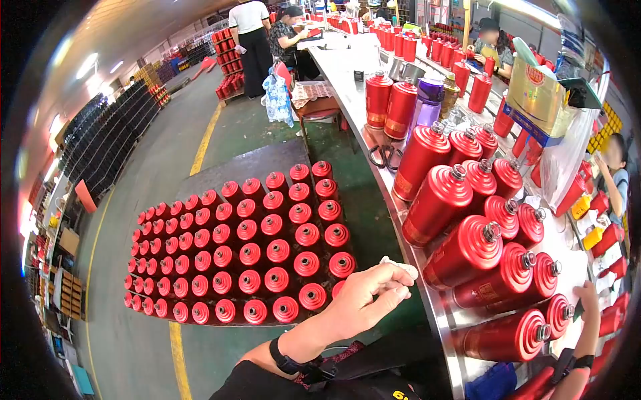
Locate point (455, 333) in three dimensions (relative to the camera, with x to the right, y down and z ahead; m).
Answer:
(0.248, 0.246, 0.297)

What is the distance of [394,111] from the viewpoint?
52.1 centimetres

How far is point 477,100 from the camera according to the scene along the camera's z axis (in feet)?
2.005

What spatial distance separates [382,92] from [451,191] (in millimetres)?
408

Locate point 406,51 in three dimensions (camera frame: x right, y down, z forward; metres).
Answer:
(0.496, -1.040, 0.974)

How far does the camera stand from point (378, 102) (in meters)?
0.556

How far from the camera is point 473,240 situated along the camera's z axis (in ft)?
0.726

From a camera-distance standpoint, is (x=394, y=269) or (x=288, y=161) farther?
(x=288, y=161)

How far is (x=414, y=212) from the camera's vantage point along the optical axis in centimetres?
34.5

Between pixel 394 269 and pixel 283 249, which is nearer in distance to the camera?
pixel 394 269

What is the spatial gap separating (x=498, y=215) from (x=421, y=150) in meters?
0.192

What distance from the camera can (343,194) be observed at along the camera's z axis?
1.311m

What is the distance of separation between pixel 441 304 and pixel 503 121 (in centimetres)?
76.2

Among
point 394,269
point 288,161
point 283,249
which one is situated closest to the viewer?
point 394,269

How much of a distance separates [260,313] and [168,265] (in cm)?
43.5

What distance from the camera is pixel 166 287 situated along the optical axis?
56.1 centimetres

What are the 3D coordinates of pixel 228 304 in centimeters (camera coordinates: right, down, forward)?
(-32.3, 29.7, 54.0)

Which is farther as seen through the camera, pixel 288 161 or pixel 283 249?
pixel 288 161

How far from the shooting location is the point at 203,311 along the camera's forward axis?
1.720 feet

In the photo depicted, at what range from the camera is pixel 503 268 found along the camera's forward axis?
0.676ft

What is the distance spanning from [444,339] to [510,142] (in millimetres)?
796

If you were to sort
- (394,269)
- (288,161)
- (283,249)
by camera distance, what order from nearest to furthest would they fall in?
1. (394,269)
2. (283,249)
3. (288,161)

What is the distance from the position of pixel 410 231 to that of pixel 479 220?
0.153 meters
